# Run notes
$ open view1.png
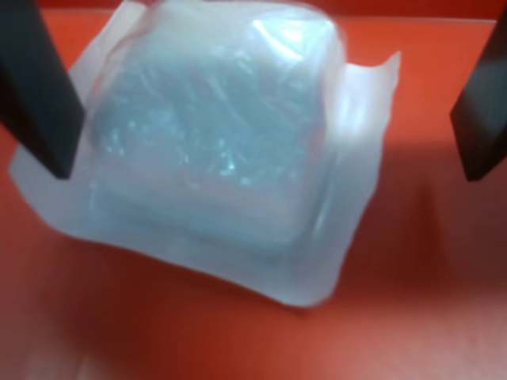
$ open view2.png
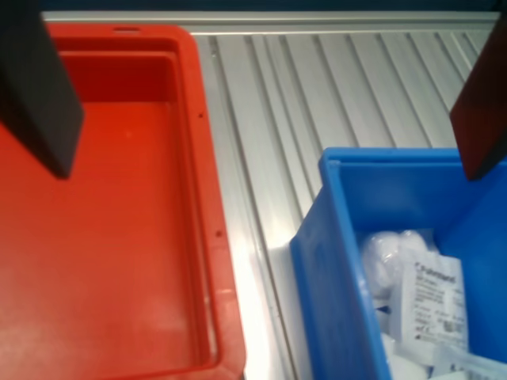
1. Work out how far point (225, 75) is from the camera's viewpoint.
It's 506 millimeters away.
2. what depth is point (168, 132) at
That's 454 millimeters.
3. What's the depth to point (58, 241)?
Roughly 383 millimeters.
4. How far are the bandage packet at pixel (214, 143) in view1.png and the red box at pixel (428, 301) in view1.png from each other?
Approximately 55 millimeters.
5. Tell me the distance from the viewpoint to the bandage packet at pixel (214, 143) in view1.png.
Maybe 97 millimeters.
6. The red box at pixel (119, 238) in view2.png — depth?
394 millimeters or so.
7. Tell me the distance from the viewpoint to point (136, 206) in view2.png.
Approximately 411 millimeters.
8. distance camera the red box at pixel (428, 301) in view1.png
About 100 millimeters from the camera.
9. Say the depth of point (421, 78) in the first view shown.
Looks like 134 millimeters.
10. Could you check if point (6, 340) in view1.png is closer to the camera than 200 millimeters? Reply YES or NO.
YES
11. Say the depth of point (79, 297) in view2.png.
The camera is 365 millimeters from point (79, 297) in view2.png.
